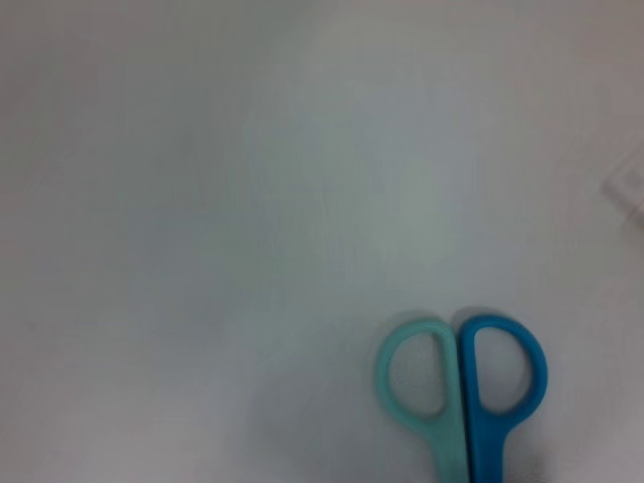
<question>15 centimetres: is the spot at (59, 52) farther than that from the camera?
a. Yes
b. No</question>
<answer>a. Yes</answer>
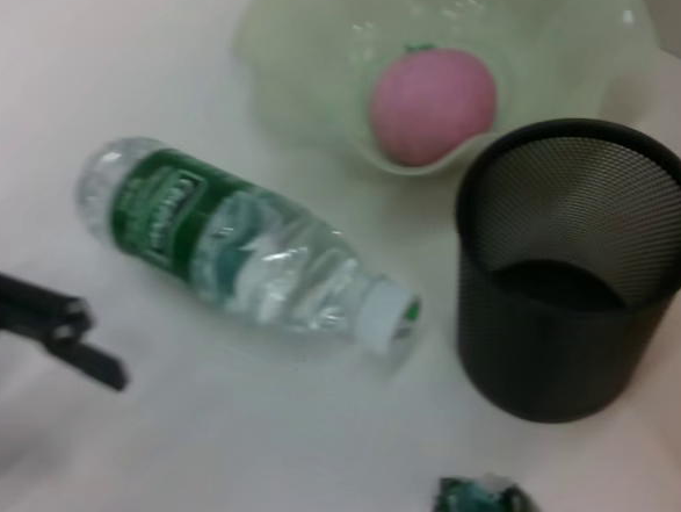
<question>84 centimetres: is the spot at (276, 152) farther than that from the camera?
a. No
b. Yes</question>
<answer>a. No</answer>
